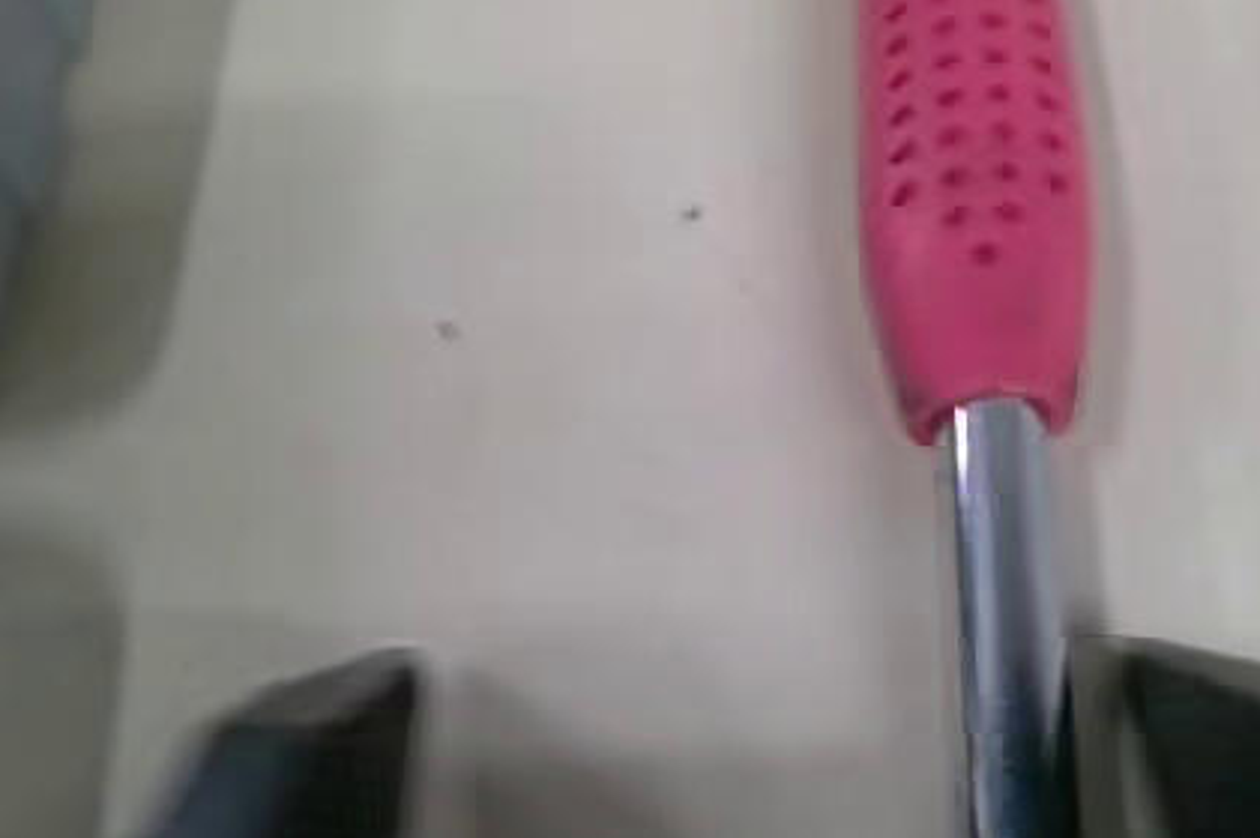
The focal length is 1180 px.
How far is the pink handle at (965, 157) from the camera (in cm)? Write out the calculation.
Actual span ≈ 2.0 cm
Endpoints: (863, 157), (1081, 157)
Apparent span = 1081 - 863 = 218 px
Depth = focal length * actual span / apparent span = 1180 * 2.0 / 218 = 10.8 cm
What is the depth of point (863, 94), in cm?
11.6
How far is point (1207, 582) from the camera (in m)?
0.10
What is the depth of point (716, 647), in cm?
10.6
